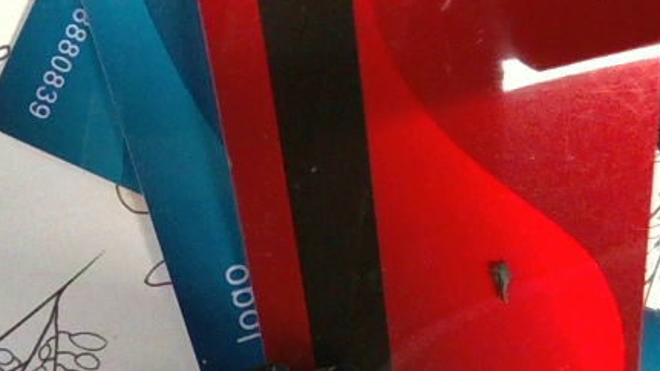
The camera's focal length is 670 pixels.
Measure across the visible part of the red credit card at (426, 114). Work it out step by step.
Actual span ≈ 5.5 cm
Opposite edges: (226, 143), (658, 82)
Span in the image = √((658 − 226)² + (143 − 82)²) = 436 px
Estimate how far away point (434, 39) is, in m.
0.080
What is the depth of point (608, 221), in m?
0.090
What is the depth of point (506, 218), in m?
0.089
